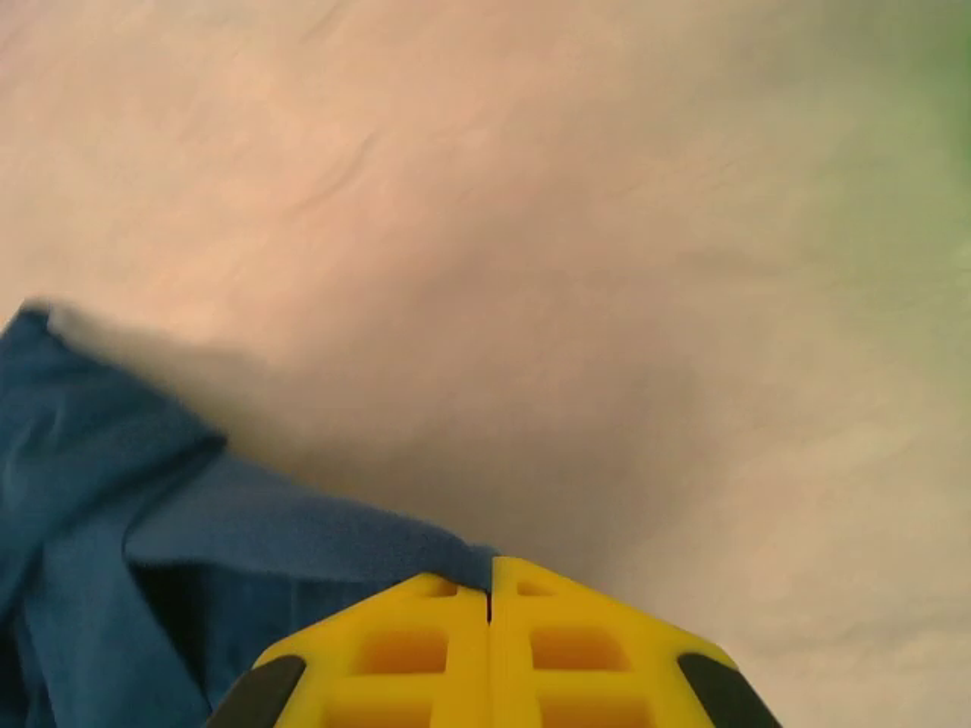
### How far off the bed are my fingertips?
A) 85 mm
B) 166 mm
B) 166 mm

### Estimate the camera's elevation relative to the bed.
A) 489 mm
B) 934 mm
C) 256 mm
C) 256 mm

